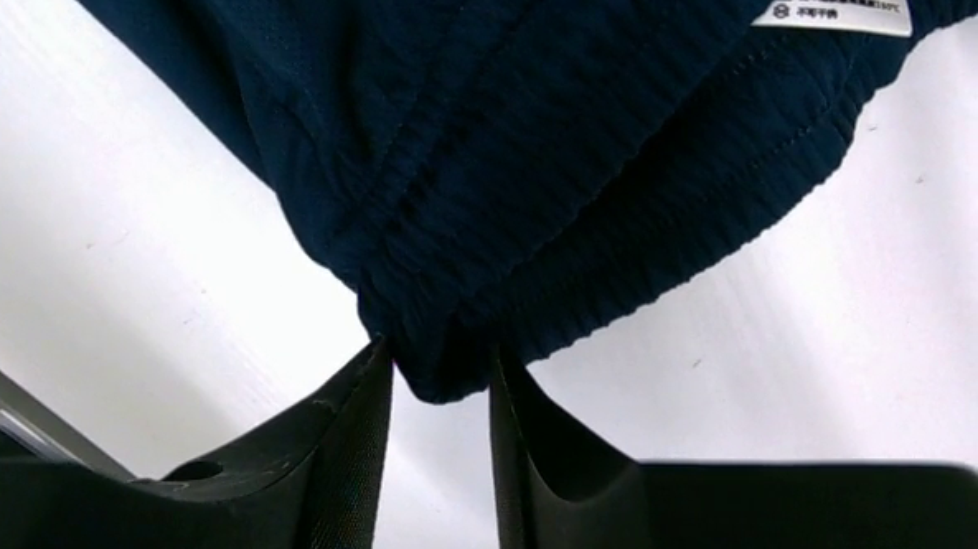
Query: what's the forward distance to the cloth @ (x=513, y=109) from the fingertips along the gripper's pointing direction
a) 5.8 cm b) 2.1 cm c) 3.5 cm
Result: b) 2.1 cm
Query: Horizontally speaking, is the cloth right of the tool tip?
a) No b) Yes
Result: b) Yes
